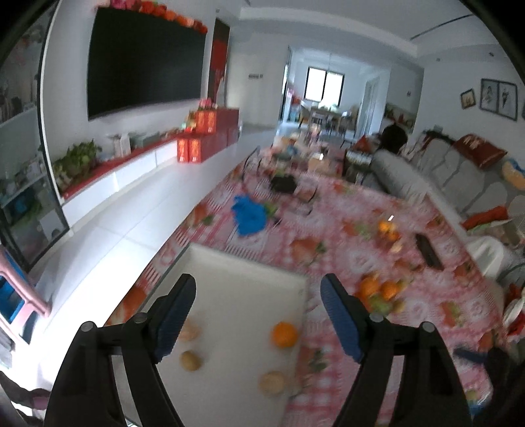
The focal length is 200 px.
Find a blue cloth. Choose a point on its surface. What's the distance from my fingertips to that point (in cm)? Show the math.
Where the fingertips would meet: pixel (256, 276), depth ≈ 13.1 cm
Blue cloth: pixel (250, 215), depth ≈ 45.6 cm
Forward = object depth - fingertip depth = 45.6 - 13.1 = 32.5 cm
Right of the fingertips ≈ -1.5 cm
Down from the fingertips ≈ -5.4 cm
Total distance = sqrt(forward^2 + right^2 + down^2) = sqrt(32.5^2 + (-1.5)^2 + (-5.4)^2) = 33.0 cm
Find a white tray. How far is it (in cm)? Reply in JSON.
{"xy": [243, 297], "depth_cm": 29.5}
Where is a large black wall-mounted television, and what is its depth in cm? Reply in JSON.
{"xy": [134, 76], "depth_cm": 122.9}
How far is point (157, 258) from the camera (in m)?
0.30
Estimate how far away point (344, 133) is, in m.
4.98
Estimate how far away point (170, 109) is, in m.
2.06
